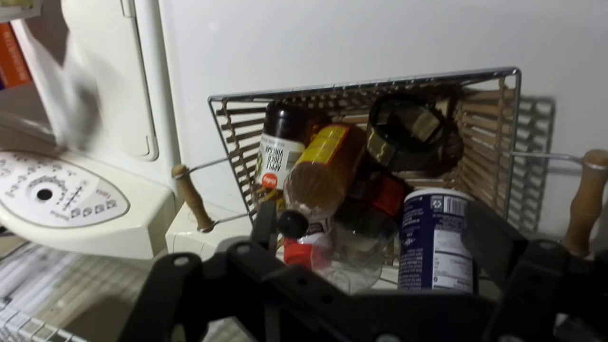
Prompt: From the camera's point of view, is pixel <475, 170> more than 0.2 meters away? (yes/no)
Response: yes

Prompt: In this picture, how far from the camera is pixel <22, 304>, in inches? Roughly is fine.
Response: 35 inches

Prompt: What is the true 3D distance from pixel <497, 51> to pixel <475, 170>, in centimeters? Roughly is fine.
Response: 13 centimeters

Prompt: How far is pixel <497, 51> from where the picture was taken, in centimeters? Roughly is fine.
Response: 37 centimeters

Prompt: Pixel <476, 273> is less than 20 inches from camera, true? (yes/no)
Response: yes

